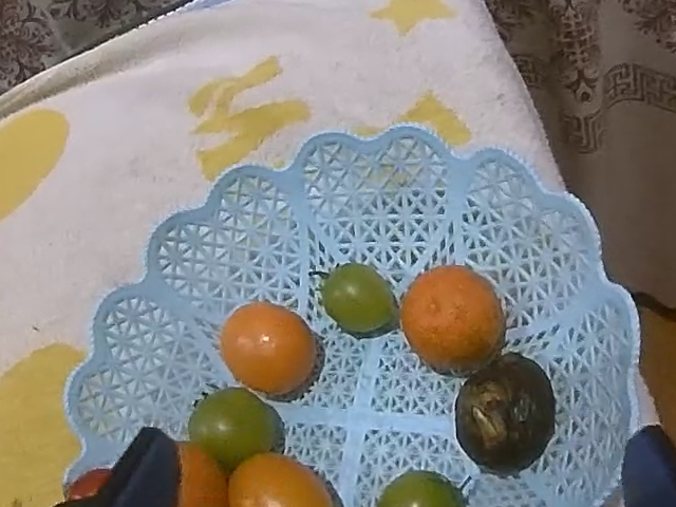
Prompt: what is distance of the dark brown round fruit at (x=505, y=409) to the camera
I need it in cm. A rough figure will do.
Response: 21 cm

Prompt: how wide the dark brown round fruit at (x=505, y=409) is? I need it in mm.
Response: 33 mm

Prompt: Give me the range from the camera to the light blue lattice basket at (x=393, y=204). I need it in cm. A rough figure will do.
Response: 28 cm

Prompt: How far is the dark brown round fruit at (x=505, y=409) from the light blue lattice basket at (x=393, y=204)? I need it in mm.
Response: 107 mm

